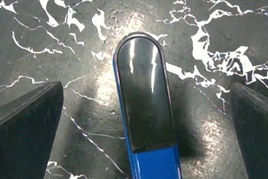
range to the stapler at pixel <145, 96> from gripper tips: 0.4 centimetres
